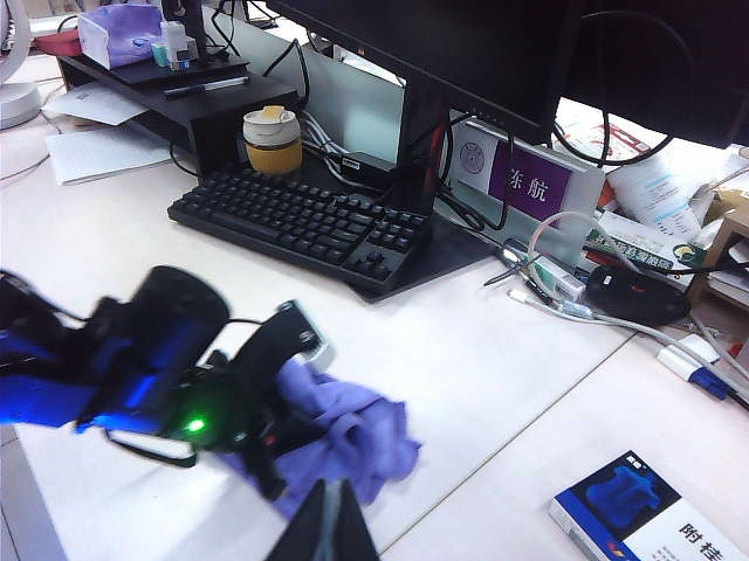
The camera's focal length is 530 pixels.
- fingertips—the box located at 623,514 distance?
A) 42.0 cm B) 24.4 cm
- A) 42.0 cm
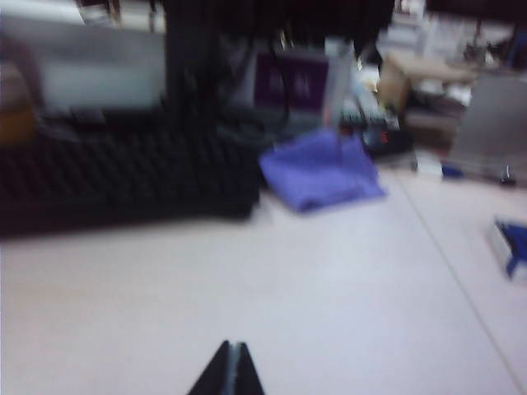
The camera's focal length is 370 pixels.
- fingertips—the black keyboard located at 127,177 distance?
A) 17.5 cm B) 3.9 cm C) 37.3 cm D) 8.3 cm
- C) 37.3 cm
